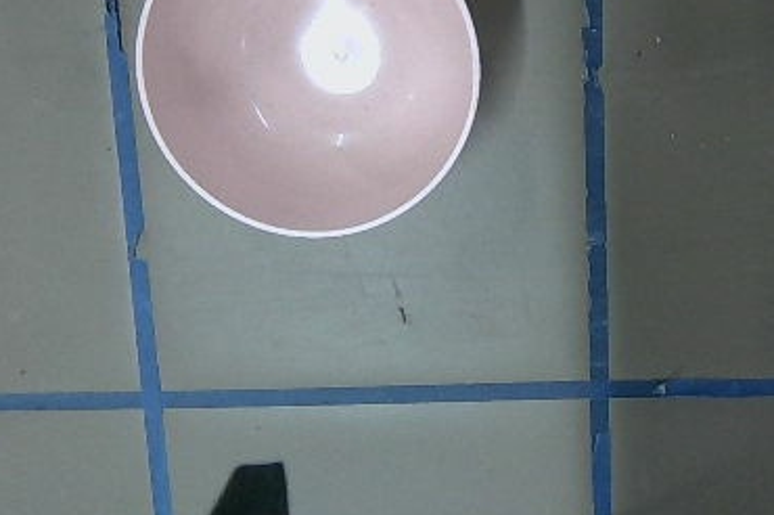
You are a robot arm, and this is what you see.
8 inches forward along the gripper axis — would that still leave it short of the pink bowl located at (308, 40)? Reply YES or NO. YES
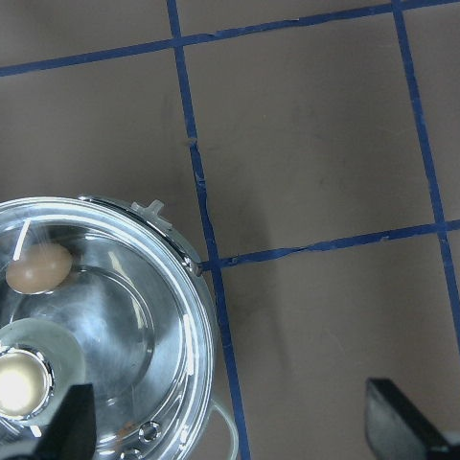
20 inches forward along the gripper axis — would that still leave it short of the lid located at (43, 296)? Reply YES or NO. NO
